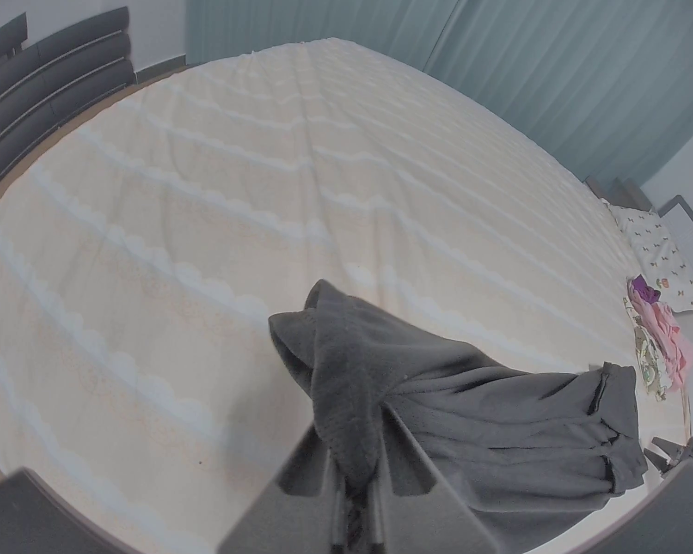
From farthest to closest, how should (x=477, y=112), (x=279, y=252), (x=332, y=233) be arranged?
(x=477, y=112) → (x=332, y=233) → (x=279, y=252)

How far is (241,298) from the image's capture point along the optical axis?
0.156 metres

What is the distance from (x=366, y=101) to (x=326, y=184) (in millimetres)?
303

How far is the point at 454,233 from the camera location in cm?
26.6

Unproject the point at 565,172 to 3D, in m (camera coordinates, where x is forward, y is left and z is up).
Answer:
(0.810, -1.014, 0.496)

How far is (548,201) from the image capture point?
1.537 feet

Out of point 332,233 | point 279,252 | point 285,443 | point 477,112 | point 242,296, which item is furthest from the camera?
point 477,112

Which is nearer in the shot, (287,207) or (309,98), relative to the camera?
(287,207)

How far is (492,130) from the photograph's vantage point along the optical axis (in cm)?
62.1

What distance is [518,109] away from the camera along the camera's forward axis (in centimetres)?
98.0

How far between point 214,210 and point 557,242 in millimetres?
550

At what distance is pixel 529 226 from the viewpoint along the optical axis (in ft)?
1.150

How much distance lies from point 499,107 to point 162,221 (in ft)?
5.224

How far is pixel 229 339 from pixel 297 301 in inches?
2.07

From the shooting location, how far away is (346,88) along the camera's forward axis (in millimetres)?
420

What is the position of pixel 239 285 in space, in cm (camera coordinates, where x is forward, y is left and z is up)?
(16.1, 7.5, -0.6)

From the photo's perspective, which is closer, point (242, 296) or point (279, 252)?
point (242, 296)

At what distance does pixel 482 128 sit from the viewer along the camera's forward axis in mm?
589

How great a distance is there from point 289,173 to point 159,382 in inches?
8.25

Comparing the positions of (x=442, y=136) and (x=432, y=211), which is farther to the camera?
(x=442, y=136)

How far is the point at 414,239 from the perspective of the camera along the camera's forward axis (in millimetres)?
238

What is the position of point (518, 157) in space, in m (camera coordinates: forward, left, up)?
(0.563, -0.502, 0.353)

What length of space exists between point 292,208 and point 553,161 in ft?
4.087
